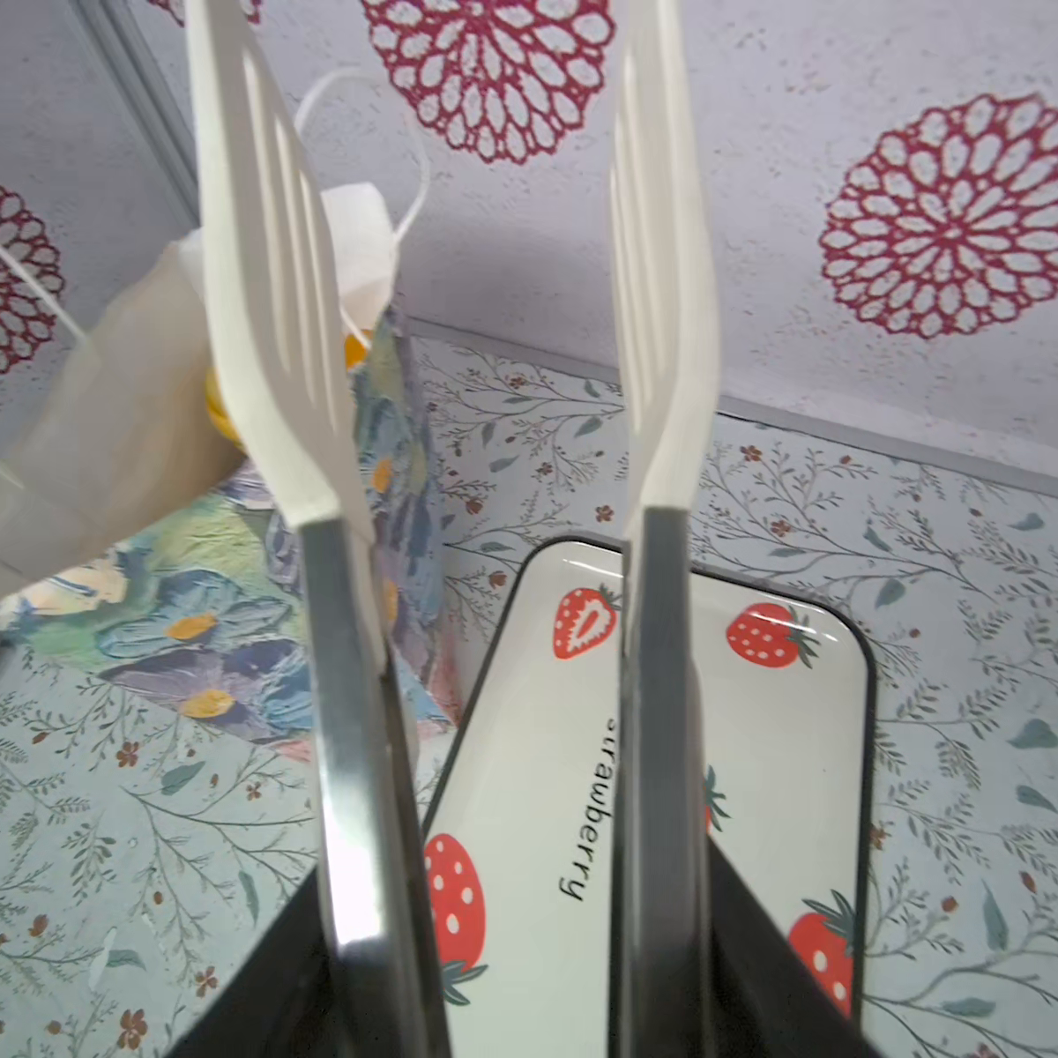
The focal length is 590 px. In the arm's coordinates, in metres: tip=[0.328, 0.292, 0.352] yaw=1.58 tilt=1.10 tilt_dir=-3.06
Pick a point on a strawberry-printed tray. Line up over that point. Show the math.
Strawberry-printed tray: at (521, 821)
Where the gripper would land: (592, 941)
Offset right in the image ≈ -0.042 m
Offset up in the image ≈ 0.062 m
Image right, in the arm's axes = (cos(yaw), sin(yaw)) = (cos(1.58), sin(1.58)) = (-0.009, 1.000)
Image up, in the arm's axes = (-sin(yaw), cos(yaw)) = (-1.000, -0.009)
Move = offset right * image right + offset up * image up = -0.042 * (-0.009, 1.000) + 0.062 * (-1.000, -0.009) = (-0.062, -0.043) m
Goal = tip + move = (0.328, 0.292) + (-0.062, -0.043) = (0.266, 0.249) m
Distance to move = sqrt((-0.062)^2 + (-0.043)^2) = 0.075 m
Already lined up (within 0.02 m)? 0.075 >= 0.02, so no
